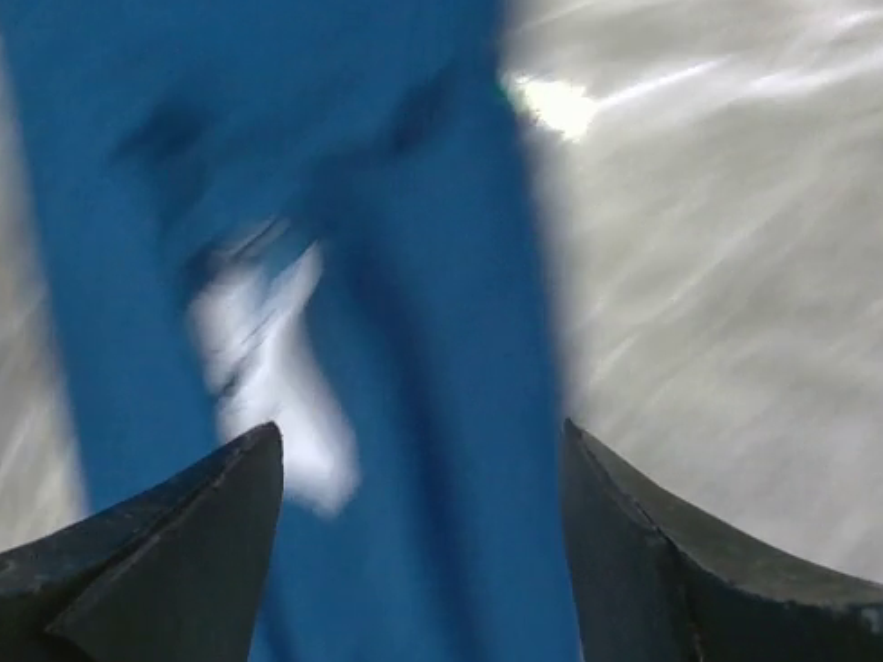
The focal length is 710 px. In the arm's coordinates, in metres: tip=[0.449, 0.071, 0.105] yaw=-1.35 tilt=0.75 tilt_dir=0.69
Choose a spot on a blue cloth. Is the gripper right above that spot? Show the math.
Blue cloth: pixel (221, 78)
Where the gripper would land: (536, 356)
Offset right in the image ≈ -0.110 m
Offset up in the image ≈ 0.090 m
Image right, in the arm's axes = (cos(yaw), sin(yaw)) = (cos(-1.35), sin(-1.35)) = (0.219, -0.976)
Image up, in the arm's axes = (-sin(yaw), cos(yaw)) = (0.976, 0.219)
Move = offset right * image right + offset up * image up = -0.110 * (0.219, -0.976) + 0.090 * (0.976, 0.219) = (0.064, 0.127) m
New position = tip + move = (0.449, 0.071) + (0.064, 0.127) = (0.513, 0.198) m
Distance to move = sqrt(0.064^2 + 0.127^2) = 0.142 m
Lined up (within 0.02 m)? 0.142 >= 0.02, so no
